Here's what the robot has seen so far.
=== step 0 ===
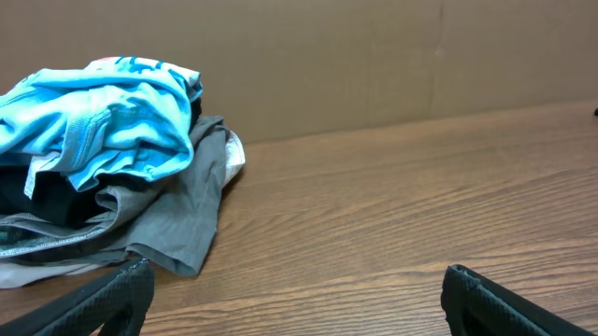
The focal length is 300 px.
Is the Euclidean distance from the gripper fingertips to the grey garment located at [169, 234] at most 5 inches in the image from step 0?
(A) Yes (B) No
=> (B)
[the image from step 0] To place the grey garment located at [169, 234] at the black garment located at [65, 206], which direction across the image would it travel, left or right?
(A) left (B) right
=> (A)
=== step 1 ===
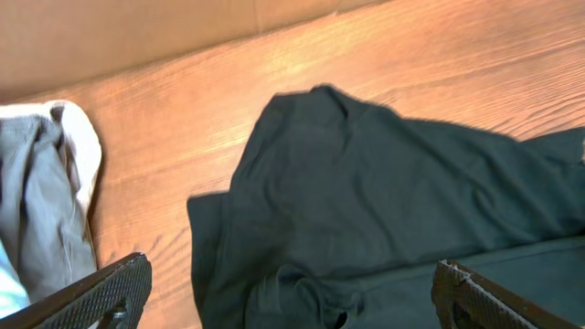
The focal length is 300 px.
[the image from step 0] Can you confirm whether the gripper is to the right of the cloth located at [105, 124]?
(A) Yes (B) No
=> (A)
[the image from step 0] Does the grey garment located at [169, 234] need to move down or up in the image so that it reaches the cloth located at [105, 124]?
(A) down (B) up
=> (B)
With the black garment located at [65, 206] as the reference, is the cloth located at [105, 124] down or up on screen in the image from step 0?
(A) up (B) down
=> (A)
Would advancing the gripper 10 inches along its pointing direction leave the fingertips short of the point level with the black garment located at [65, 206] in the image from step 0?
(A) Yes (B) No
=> (B)
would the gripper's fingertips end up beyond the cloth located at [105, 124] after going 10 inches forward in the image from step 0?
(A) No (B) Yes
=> (B)
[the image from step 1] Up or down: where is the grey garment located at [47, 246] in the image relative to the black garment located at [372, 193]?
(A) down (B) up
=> (A)
